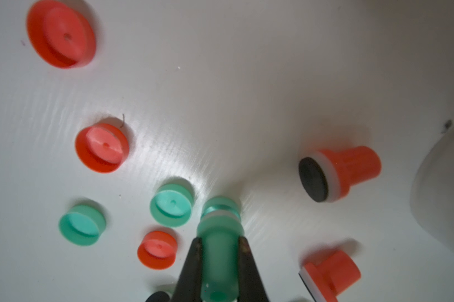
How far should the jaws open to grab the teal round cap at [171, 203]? Probably around 0.026 meters.
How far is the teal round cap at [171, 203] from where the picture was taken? 0.120 meters or so.
